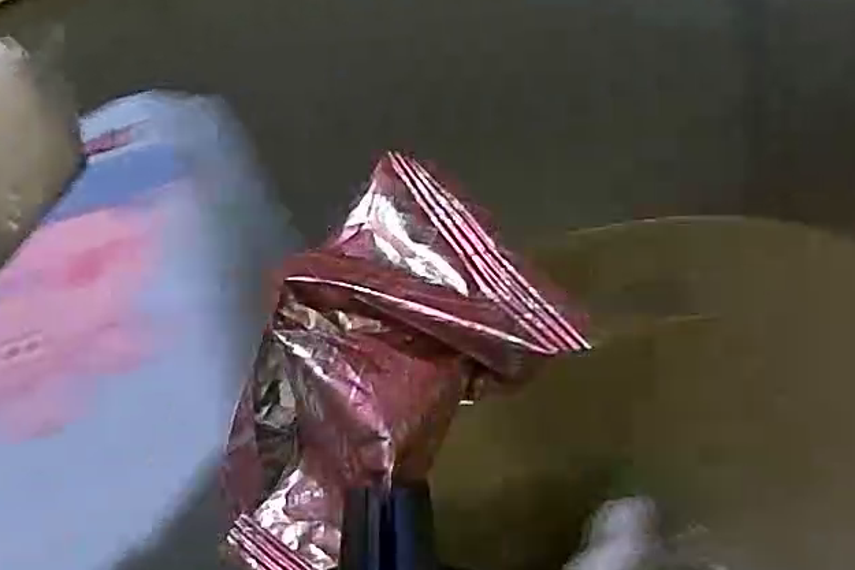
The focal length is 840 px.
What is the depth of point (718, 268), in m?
0.318
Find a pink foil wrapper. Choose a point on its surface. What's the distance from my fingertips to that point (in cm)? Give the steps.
Where the fingertips would meet: pixel (383, 540), depth ≈ 12.9 cm
Pink foil wrapper: pixel (405, 313), depth ≈ 12.2 cm
Forward = object depth - fingertip depth = 12.2 - 12.9 = -0.7 cm
Right of the fingertips ≈ 0.3 cm
Down from the fingertips ≈ -3.6 cm
Distance = √(forward² + right² + down²) = √((-0.7)² + 0.3² + (-3.6)²) = 3.7 cm
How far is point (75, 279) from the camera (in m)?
0.350
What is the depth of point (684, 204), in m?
0.524
